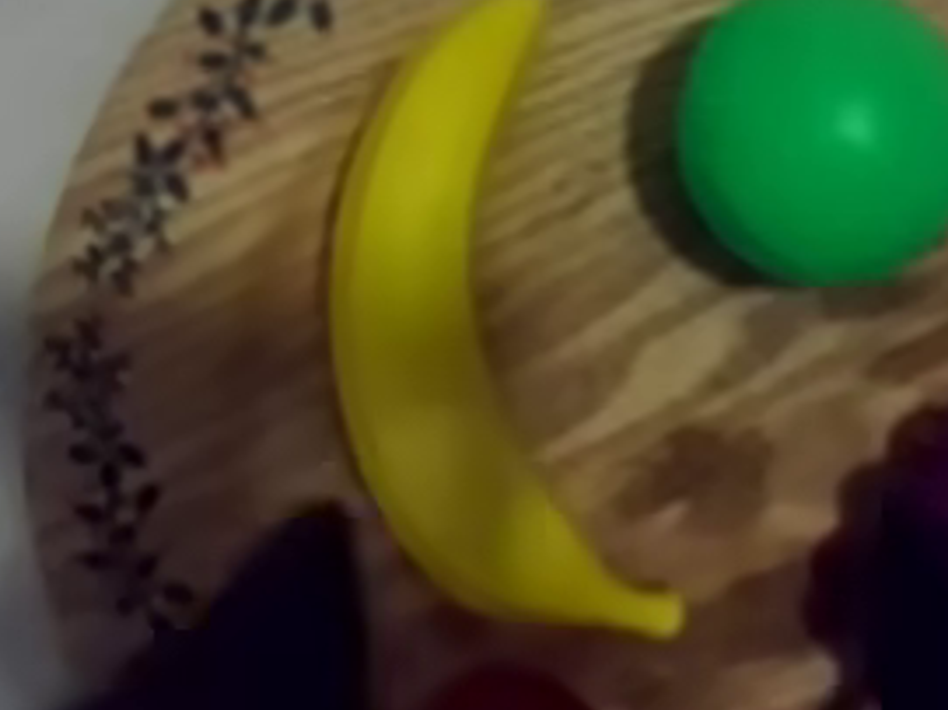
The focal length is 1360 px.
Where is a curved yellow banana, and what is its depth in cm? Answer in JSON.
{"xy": [421, 341], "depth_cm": 29.5}
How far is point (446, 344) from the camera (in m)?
0.297
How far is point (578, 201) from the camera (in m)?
0.336
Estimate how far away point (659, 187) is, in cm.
33.8
